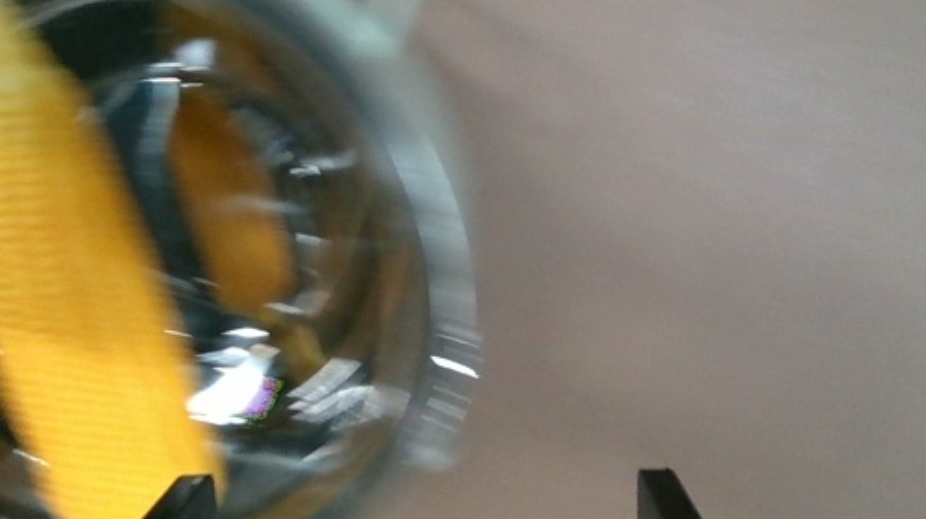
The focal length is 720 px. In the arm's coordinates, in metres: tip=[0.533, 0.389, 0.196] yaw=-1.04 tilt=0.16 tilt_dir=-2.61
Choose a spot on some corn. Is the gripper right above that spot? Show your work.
Corn: pixel (50, 276)
Spot straight below the gripper: (451, 232)
Error right in the picture ≈ -0.108 m
Error up in the picture ≈ 0.034 m (as if seen from straight overhead; perspective puts the point's pixel below the landing spot)
Picture right, in the arm's axes = (cos(yaw), sin(yaw)) = (cos(-1.04), sin(-1.04)) = (0.506, -0.862)
Picture up, in the arm's axes = (-sin(yaw), cos(yaw)) = (0.862, 0.506)
Move = error right * picture right + error up * picture up = -0.108 * (0.506, -0.862) + 0.034 * (0.862, 0.506) = (-0.025, 0.110) m
Target = tip + move = (0.533, 0.389) + (-0.025, 0.110) = (0.508, 0.499) m
Distance to move = sqrt((-0.025)^2 + 0.110^2) = 0.113 m
Lined up (within 0.02 m)? 0.113 >= 0.02, so no
